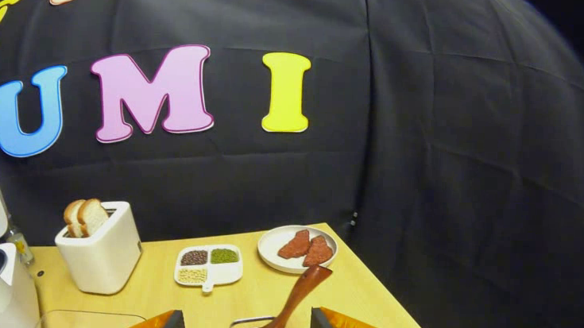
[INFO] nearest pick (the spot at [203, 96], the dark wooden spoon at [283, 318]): The dark wooden spoon at [283, 318].
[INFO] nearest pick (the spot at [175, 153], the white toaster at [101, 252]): The white toaster at [101, 252].
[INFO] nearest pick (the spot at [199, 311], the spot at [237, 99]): The spot at [199, 311].
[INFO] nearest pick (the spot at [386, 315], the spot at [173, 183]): The spot at [386, 315].
